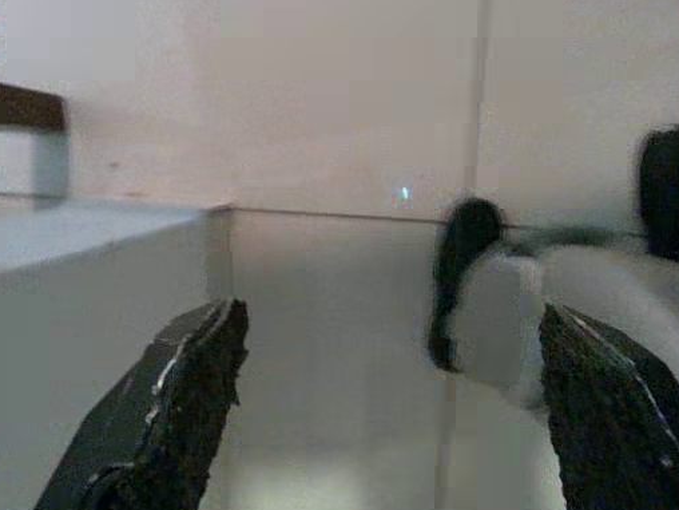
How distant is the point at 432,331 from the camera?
636mm

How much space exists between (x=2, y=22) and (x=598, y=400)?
72.6 cm

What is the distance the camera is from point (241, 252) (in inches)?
24.89

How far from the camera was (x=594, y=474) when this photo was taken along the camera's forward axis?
9.0 centimetres

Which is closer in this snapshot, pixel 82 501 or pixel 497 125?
pixel 82 501

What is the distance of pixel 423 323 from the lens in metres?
0.637

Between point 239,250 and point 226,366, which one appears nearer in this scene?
point 226,366

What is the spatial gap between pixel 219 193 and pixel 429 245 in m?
0.248

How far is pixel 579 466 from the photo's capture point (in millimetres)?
95

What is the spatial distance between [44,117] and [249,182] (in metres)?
0.240

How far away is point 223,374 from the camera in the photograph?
0.334ft

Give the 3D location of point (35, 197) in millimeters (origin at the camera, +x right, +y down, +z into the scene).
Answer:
(-366, -69, 631)

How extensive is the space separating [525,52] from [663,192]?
0.206m

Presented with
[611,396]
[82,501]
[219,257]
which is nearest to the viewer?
[82,501]

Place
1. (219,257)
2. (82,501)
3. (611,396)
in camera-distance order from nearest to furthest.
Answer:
1. (82,501)
2. (611,396)
3. (219,257)

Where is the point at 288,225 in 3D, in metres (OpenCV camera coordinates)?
(-0.060, -0.034, 0.626)

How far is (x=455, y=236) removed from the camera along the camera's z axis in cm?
61.0

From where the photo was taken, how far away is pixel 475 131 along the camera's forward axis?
1.974 feet

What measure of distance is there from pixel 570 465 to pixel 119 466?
0.075 meters

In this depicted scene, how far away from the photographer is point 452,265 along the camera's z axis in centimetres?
61.1

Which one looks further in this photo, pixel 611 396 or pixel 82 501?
pixel 611 396

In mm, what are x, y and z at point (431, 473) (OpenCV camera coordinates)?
(109, 261, 670)
